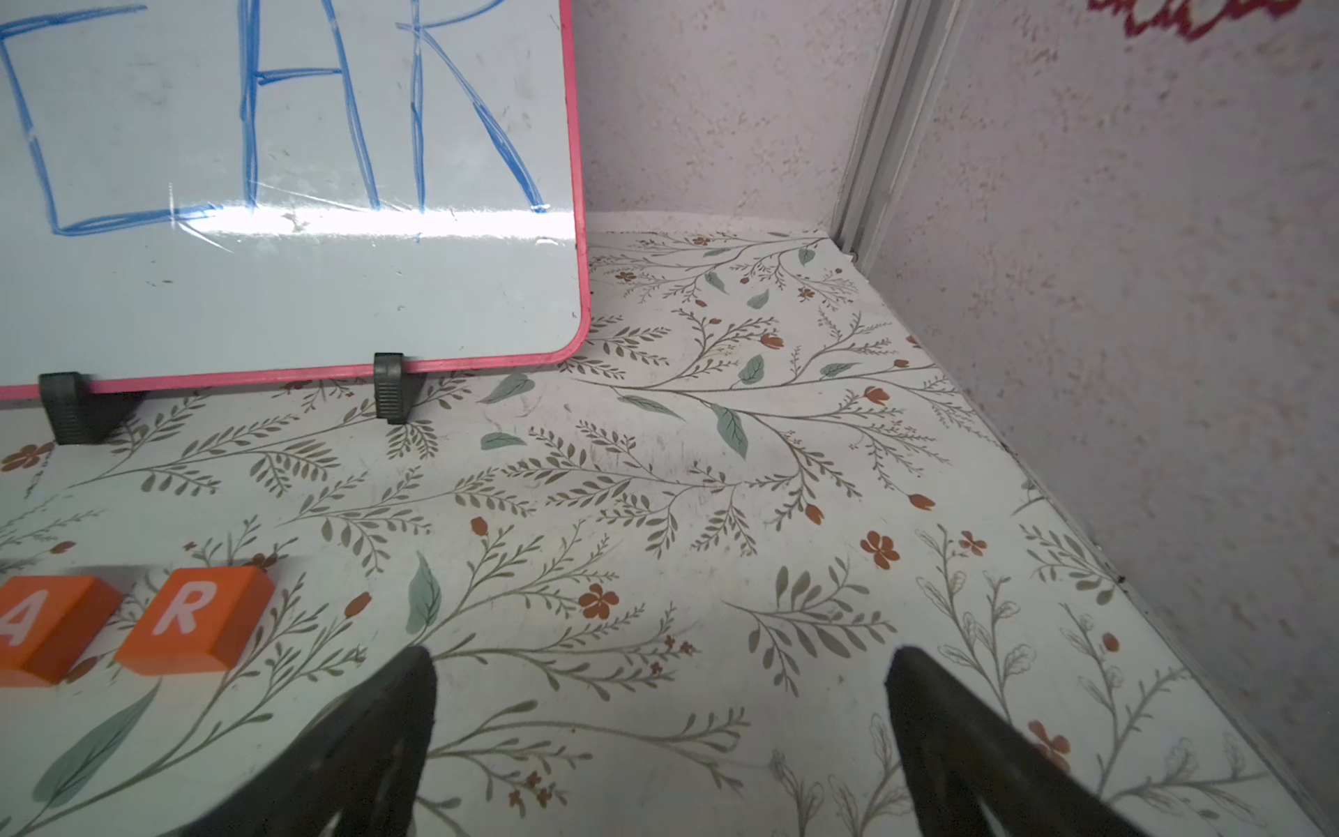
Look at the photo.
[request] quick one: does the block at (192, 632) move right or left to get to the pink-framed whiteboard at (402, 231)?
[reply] Right
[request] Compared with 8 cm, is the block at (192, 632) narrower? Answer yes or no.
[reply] Yes
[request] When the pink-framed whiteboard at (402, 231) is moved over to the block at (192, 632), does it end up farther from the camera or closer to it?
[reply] Closer
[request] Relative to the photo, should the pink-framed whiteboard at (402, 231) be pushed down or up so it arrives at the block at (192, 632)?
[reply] Down
